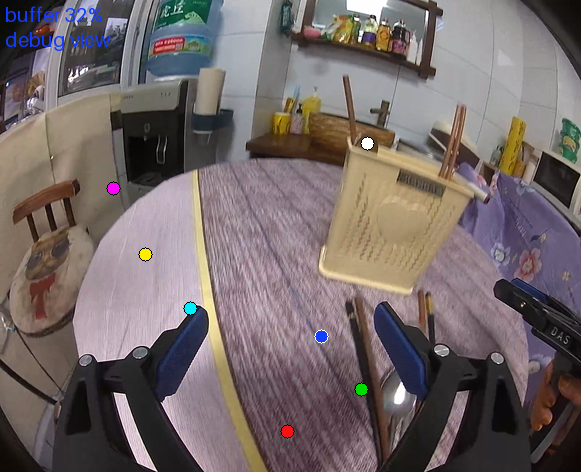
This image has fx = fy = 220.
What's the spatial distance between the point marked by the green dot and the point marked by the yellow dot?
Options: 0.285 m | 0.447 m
0.285 m

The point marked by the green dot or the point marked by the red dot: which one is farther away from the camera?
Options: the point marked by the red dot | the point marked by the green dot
the point marked by the green dot

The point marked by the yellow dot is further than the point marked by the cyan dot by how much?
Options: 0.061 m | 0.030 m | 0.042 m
0.042 m

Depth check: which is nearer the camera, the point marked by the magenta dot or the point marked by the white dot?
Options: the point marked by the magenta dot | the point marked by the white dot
the point marked by the white dot

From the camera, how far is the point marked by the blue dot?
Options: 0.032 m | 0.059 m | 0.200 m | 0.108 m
0.200 m

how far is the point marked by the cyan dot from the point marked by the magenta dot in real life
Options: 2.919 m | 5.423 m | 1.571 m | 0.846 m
0.846 m

